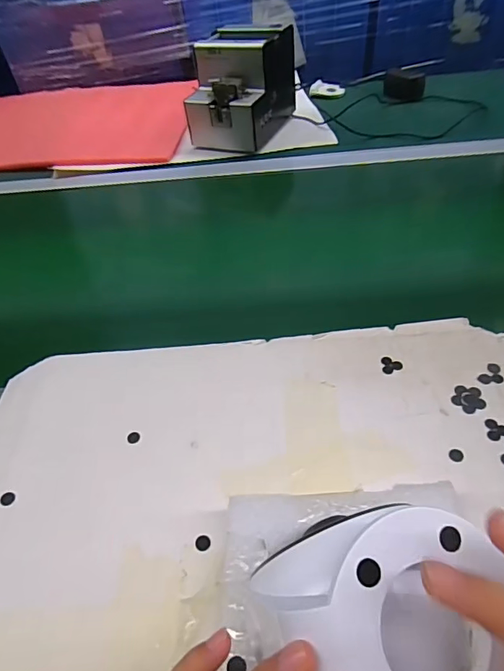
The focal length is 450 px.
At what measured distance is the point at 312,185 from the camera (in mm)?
1207

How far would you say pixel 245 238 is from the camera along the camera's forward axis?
4.240 ft

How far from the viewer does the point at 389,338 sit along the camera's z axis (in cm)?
42.3

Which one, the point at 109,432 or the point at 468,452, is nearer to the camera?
the point at 468,452

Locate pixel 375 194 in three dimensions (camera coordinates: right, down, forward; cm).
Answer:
(32.5, -37.3, 117.8)

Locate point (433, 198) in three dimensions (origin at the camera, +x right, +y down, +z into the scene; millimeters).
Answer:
(462, -348, 1135)

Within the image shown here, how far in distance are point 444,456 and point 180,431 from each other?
0.210 meters

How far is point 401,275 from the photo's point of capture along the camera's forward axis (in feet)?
4.055

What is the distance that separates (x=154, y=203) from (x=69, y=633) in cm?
109.5

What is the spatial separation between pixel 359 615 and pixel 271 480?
0.581 ft

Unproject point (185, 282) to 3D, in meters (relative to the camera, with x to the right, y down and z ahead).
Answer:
(-0.196, -0.158, 1.326)

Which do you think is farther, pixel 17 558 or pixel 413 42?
pixel 413 42

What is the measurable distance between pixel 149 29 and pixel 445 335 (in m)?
0.950

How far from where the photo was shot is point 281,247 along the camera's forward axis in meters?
1.294

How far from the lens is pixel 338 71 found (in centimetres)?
103.7

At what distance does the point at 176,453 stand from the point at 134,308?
1010mm

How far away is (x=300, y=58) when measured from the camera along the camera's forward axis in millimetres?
1015

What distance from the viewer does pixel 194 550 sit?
306 mm

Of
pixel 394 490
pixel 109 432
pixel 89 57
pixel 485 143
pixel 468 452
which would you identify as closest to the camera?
pixel 394 490

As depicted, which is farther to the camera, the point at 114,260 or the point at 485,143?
the point at 114,260

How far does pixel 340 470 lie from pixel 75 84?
1088 mm

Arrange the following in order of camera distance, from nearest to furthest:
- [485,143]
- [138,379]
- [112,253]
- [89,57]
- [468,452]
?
[468,452]
[138,379]
[485,143]
[89,57]
[112,253]

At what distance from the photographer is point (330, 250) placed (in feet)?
4.169
